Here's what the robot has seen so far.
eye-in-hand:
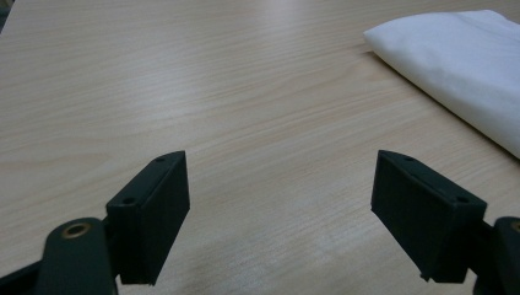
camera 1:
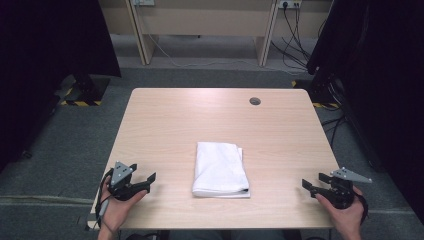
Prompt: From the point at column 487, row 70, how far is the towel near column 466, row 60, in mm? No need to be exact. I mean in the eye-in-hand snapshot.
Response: 16

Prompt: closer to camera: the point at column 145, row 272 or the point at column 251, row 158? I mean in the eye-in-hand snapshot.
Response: point at column 145, row 272

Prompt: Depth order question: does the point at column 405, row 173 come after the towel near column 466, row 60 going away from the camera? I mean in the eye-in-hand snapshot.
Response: No

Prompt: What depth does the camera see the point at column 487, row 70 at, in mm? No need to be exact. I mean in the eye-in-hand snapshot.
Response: 181

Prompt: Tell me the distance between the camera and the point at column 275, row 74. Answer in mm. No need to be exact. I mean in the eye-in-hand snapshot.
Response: 222

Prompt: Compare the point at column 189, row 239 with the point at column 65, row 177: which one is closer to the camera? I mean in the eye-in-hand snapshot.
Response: point at column 189, row 239

